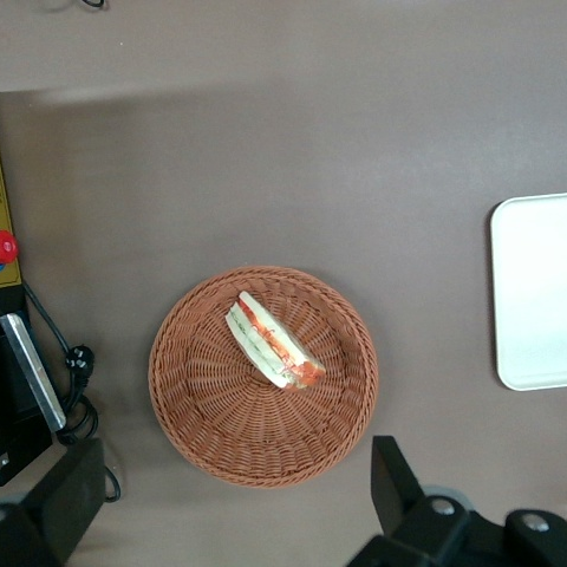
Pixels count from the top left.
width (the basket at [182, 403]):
29.3 centimetres
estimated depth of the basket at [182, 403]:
61.8 centimetres
